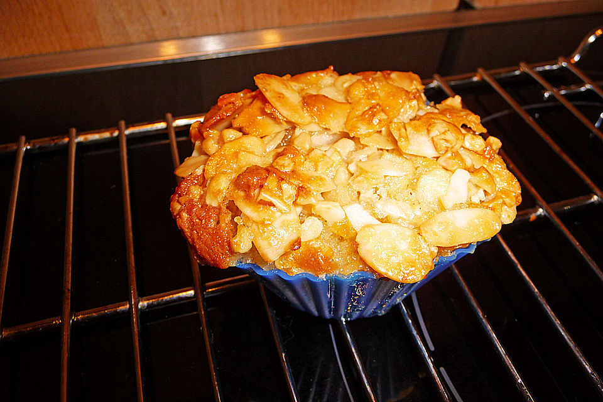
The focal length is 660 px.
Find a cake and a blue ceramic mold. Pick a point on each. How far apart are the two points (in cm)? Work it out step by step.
Cake: pixel (341, 178), depth ≈ 16.2 cm
Blue ceramic mold: pixel (345, 289), depth ≈ 16.1 cm
Difference in the image plane ≈ 2.7 cm
Depth difference = 16.2 − 16.1 = 0.1 cm
Distance = √(difference in the image plane² + depth difference²) = √(2.7² + 0.1²) = 2.7 cm
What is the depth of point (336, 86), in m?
0.183
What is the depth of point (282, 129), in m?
0.172
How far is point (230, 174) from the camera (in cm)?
16.1
